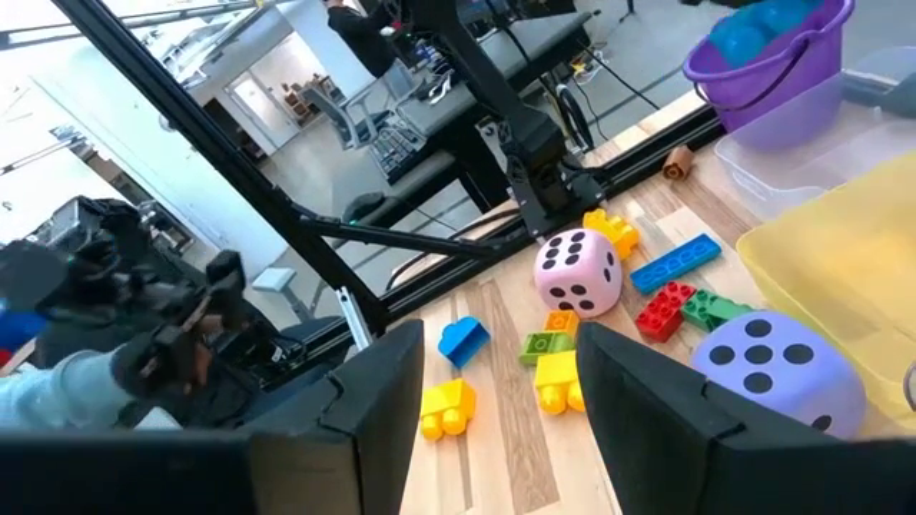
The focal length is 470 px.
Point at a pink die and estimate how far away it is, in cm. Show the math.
Pixel: (578, 269)
Endpoints: (534, 273), (621, 273)
Span in the image = 621 − 534 = 87 px
Actual span ≈ 10.3 cm
Depth = focal length × actual span ÷ span in the image = 470 × 10.3 ÷ 87 = 55.6 cm
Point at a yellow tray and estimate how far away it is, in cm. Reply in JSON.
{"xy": [839, 272], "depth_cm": 41.8}
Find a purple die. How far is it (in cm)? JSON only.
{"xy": [767, 362], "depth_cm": 31.6}
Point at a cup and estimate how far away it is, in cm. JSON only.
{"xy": [775, 65], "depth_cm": 48.3}
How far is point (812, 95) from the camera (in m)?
0.511
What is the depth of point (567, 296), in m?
0.541
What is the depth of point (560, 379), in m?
0.470
